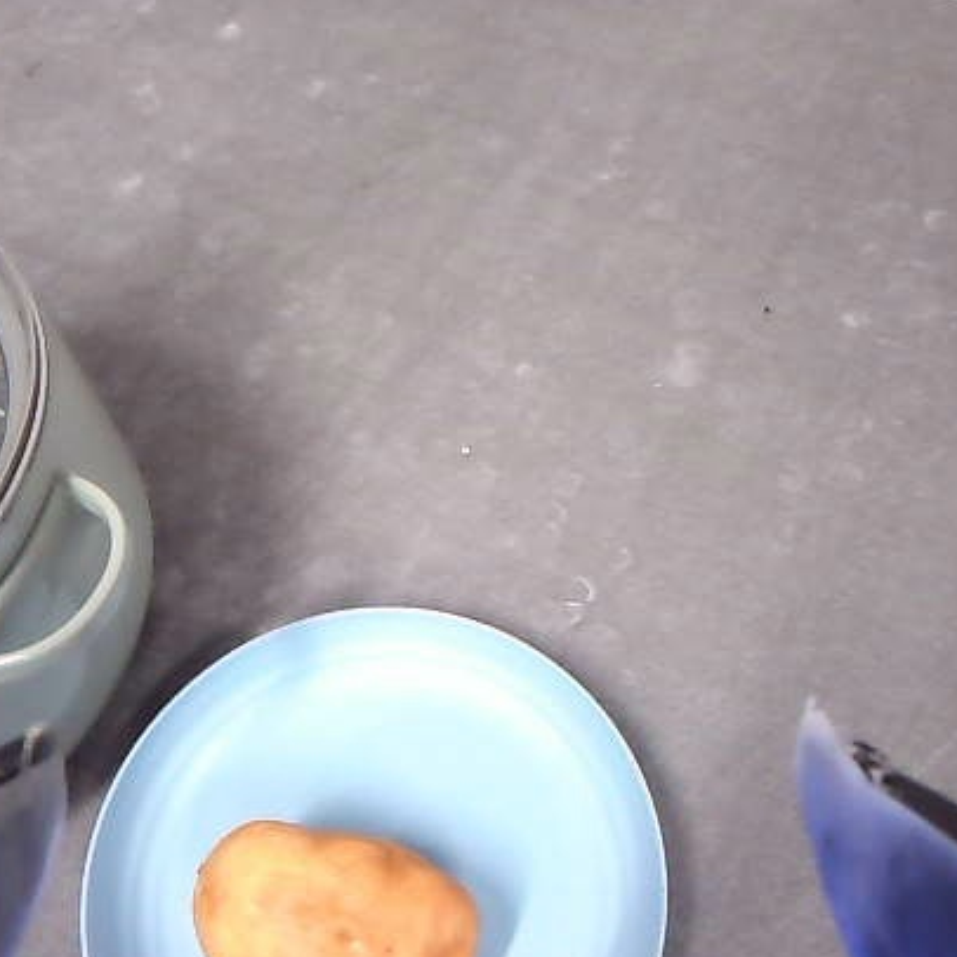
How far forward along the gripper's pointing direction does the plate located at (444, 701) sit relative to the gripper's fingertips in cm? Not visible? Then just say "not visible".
Approximately 24.9 centimeters
